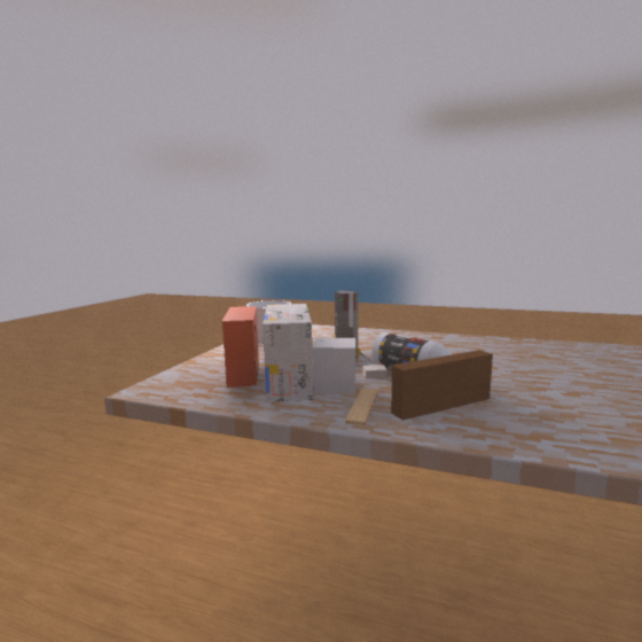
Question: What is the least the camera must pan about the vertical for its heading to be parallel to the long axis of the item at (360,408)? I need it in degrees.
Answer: 16

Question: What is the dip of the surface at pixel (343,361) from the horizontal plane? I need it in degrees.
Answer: 90

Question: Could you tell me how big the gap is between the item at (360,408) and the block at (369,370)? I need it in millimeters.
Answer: 57

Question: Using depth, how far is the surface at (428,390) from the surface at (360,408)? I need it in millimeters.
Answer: 100

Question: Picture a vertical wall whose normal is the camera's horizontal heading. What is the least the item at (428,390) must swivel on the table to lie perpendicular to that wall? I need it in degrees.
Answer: 65

